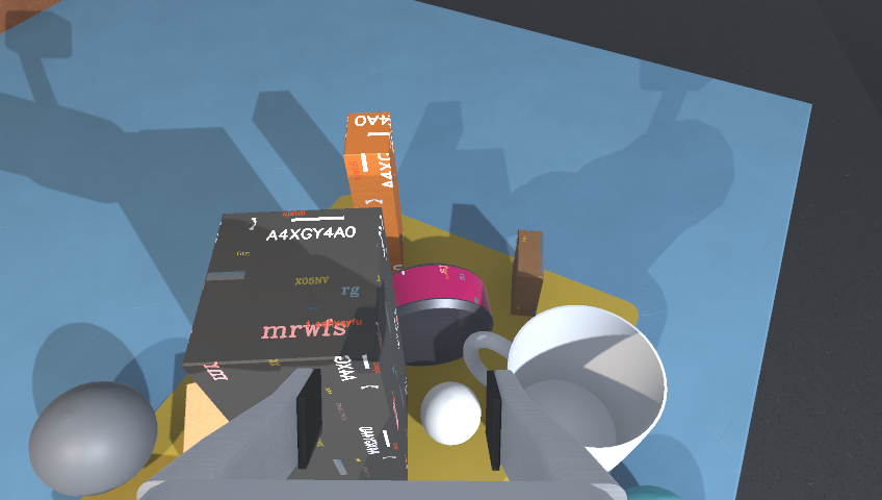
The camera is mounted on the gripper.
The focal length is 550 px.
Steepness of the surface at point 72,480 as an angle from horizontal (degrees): 65°
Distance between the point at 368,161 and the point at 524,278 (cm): 14 centimeters
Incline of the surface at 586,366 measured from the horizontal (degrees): 86°
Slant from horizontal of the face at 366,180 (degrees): 90°
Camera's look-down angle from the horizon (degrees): 52°
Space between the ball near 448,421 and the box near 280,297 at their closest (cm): 1 centimeter
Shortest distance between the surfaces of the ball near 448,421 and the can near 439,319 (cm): 2 centimeters
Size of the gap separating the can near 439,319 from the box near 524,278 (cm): 2 centimeters
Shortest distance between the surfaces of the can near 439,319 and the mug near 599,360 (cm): 1 centimeter
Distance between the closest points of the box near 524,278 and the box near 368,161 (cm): 9 centimeters
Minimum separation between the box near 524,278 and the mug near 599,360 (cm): 5 centimeters
